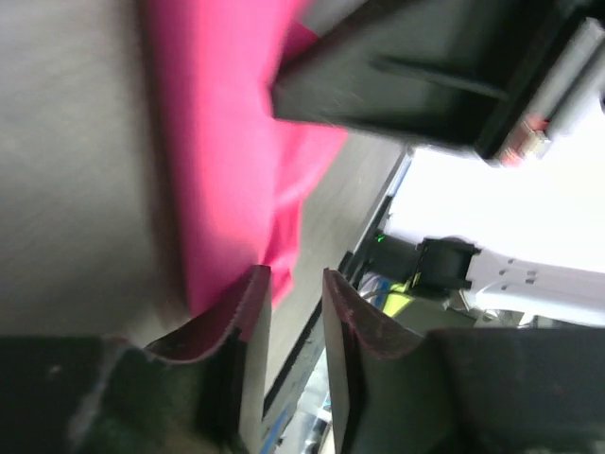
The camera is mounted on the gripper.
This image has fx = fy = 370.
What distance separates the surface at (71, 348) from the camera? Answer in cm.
The depth is 3.3cm.
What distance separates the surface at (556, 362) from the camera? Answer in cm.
The depth is 3.2cm.
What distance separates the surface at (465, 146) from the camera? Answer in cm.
The depth is 13.5cm.
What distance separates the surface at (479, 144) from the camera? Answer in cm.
The depth is 13.4cm.
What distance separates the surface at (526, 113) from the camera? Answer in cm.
The depth is 12.5cm.
